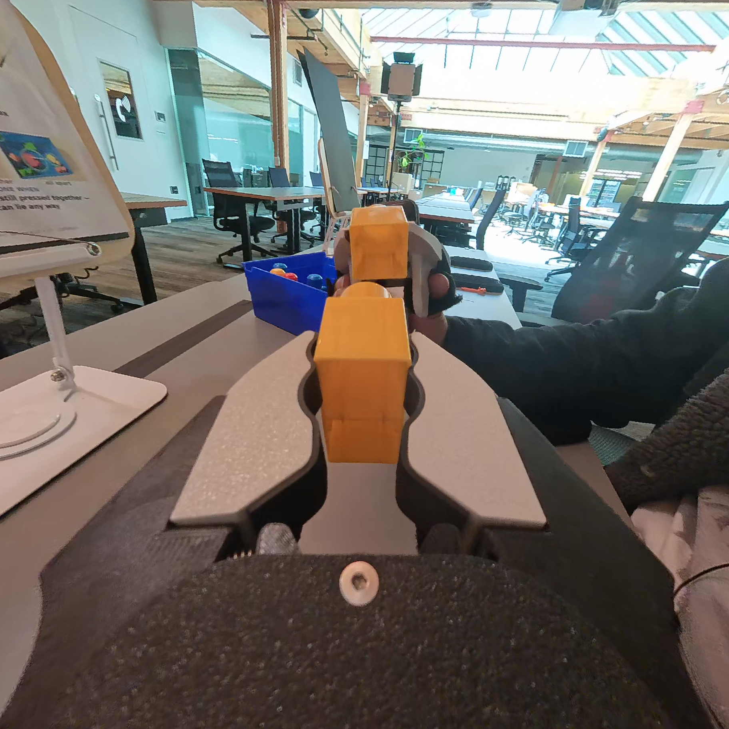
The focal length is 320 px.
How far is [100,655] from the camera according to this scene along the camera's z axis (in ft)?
0.138

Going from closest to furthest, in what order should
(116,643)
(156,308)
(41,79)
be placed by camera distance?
(116,643) → (41,79) → (156,308)

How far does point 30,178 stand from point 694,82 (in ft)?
26.245

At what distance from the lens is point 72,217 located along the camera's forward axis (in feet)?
1.027

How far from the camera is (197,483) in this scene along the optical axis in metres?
0.068

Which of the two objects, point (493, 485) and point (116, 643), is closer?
point (116, 643)

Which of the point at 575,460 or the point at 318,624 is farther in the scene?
the point at 575,460

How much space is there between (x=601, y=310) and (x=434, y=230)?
2.169 meters

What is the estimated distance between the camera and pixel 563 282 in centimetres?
408.2

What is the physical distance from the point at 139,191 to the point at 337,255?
634.7 cm

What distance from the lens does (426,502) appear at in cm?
7.0

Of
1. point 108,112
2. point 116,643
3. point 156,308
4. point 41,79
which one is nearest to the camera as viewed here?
point 116,643

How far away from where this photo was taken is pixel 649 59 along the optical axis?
4779 mm

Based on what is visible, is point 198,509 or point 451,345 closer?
point 198,509

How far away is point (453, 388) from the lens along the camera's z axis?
0.317ft

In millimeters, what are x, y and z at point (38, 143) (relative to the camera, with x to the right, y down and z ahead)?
(-296, -202, 294)

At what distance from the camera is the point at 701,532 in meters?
0.241

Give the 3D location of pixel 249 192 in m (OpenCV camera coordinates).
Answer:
(-1.072, -1.620, 3.026)

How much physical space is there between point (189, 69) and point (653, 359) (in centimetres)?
710.1

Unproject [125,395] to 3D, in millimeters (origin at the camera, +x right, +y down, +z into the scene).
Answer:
(-280, 36, 382)

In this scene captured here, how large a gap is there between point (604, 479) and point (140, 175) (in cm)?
657.3

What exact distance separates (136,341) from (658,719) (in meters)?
0.615

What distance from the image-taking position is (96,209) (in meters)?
0.332
